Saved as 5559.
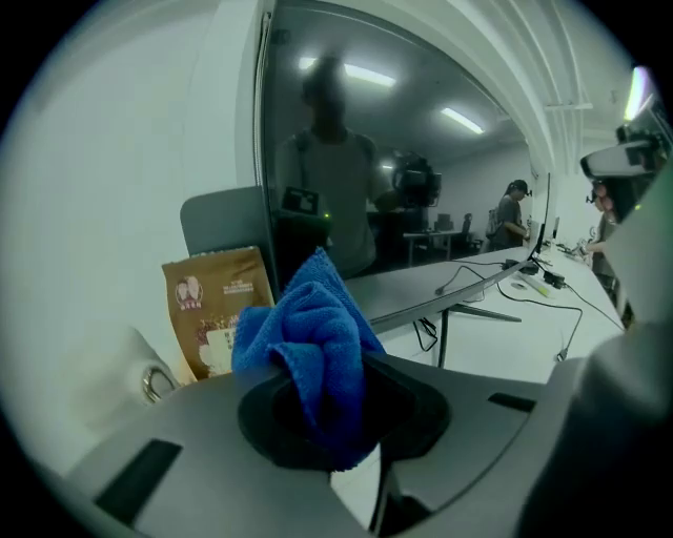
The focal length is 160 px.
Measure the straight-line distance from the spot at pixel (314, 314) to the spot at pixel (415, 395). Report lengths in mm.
70
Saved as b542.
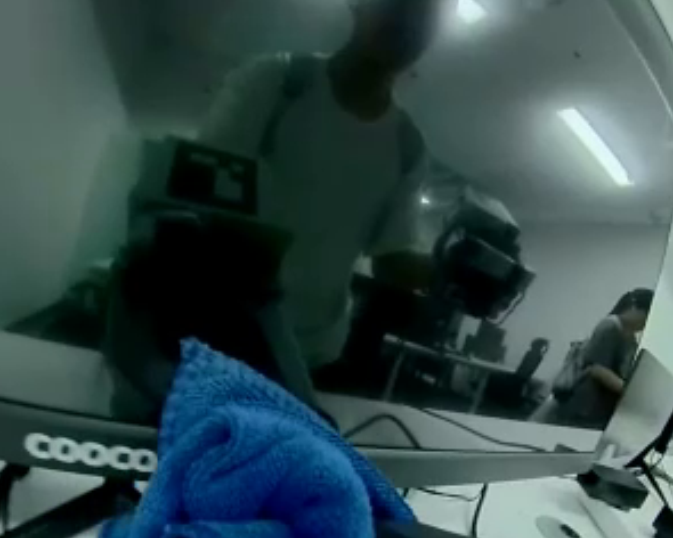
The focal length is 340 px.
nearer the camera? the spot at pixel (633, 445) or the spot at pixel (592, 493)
spot at pixel (592, 493)
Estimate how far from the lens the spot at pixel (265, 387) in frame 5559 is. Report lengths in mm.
59
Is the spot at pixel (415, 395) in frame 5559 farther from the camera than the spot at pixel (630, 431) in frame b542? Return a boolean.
False
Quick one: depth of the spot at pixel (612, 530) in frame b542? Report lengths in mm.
283
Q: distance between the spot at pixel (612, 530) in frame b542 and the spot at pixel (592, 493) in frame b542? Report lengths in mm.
56
